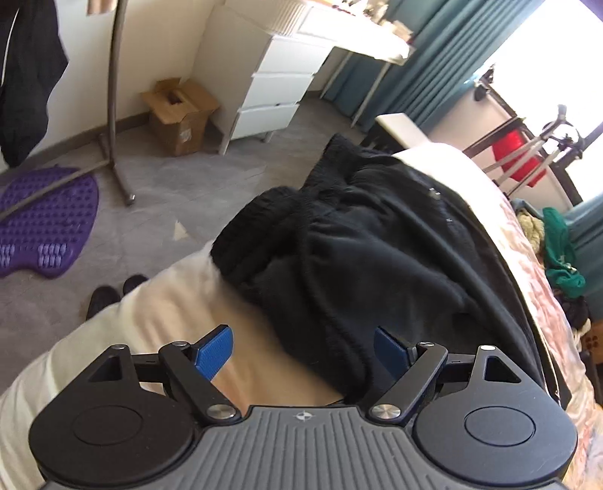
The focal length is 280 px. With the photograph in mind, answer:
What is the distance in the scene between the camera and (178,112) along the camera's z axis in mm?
948

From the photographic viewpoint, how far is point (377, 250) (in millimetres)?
253

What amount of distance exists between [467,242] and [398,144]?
1.00m

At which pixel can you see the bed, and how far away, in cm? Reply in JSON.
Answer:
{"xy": [151, 324], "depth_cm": 23.1}

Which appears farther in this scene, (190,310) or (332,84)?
(332,84)

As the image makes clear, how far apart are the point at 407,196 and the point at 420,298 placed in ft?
0.54

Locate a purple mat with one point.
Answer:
(42, 226)

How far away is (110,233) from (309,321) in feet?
2.99

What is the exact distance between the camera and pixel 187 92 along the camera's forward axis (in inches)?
40.69

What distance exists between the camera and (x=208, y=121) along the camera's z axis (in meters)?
1.21

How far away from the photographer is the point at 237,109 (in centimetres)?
99.3

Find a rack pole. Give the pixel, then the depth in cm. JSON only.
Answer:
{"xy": [113, 94], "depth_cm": 64.6}

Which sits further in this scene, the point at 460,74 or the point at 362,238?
the point at 460,74

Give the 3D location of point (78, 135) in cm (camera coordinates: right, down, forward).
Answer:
(-99.8, -56.5, 84.6)

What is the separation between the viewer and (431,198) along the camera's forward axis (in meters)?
0.39

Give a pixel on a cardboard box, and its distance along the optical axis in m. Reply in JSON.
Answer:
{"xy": [179, 115], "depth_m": 0.942}

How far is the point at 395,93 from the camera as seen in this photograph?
1.62 m

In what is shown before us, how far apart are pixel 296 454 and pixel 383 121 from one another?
1410 millimetres

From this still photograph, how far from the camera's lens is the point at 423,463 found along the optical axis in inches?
1.67

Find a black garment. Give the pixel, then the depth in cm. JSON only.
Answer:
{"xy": [377, 256], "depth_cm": 25.1}

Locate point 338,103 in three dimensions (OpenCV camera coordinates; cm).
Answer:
(25.6, -123.5, 191.7)
